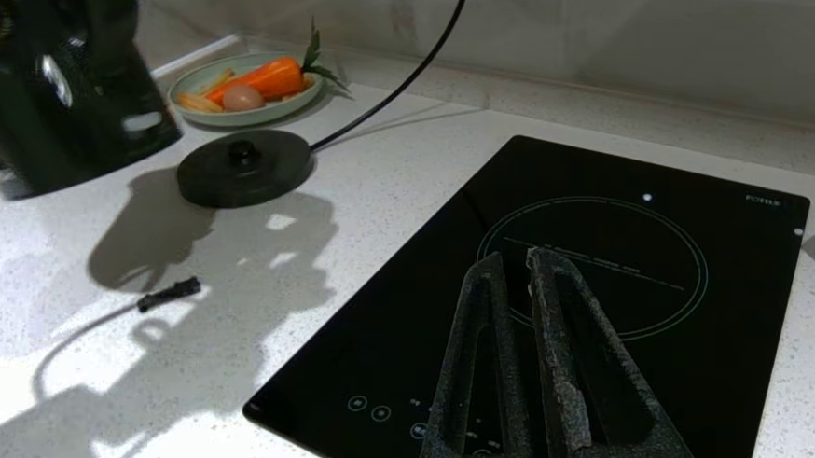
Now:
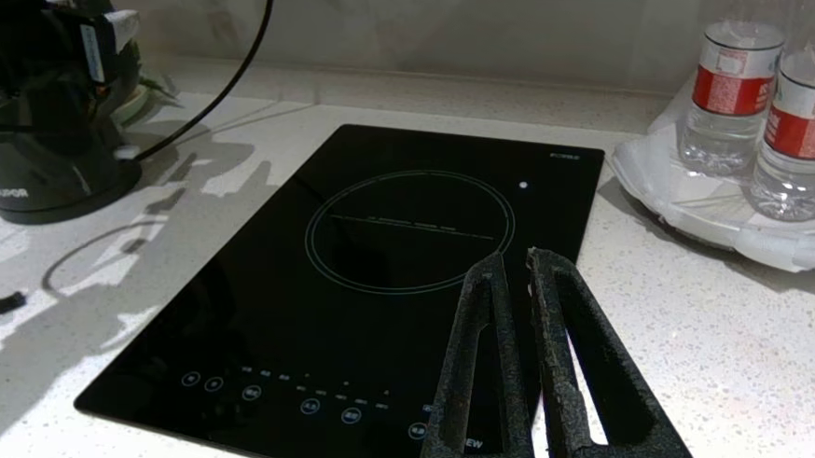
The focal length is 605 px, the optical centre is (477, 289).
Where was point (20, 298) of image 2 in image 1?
[196, 284]
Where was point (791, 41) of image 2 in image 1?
out of view
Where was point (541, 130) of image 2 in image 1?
[734, 165]
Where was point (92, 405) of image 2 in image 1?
[260, 414]
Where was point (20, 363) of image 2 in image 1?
[193, 354]
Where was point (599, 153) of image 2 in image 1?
[803, 201]
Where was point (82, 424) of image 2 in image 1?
[248, 434]
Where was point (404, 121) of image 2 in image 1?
[580, 139]
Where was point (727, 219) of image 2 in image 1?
out of view
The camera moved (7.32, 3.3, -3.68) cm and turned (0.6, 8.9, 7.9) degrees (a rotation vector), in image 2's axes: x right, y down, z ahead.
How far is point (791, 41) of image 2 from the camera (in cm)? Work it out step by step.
In image 1: out of view, so can't triangulate
Estimated depth: about 44.8 cm
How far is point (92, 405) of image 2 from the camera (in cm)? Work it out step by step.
In image 1: (260, 414)
Lens distortion: small
With the camera's turn undone = (260, 414) rotated by (-0.6, -8.9, -7.9) degrees = (168, 467)
Parallax in x = 168 - 92 = 76 px
Pixels from centre = 168 - 477 = -309 px
Depth = (focal length * move right - pixels from centre * move ahead) / parallax = (605 * 7.32 - (-309) * (-3.68)) / 76 = (4428.6 - 1137.12) / 76 = 3291.48 / 76 = 43.3 cm
